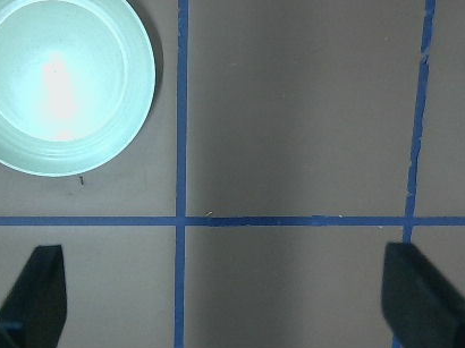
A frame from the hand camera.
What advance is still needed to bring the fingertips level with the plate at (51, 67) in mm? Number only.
358

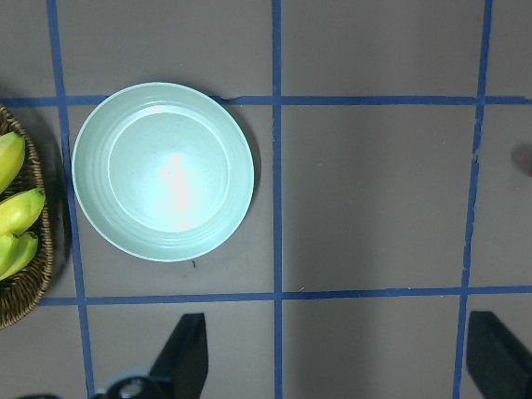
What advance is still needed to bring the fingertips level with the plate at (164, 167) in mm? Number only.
342

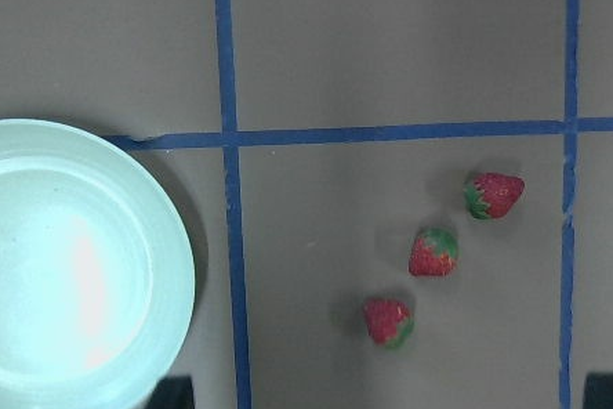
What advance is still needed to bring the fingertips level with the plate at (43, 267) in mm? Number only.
246

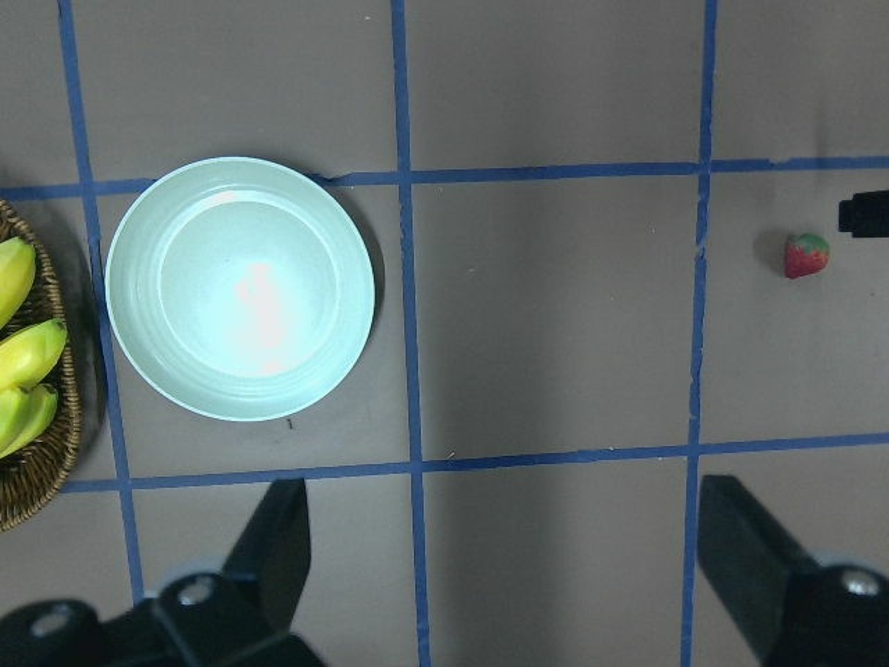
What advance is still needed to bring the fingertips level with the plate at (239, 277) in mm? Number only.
344

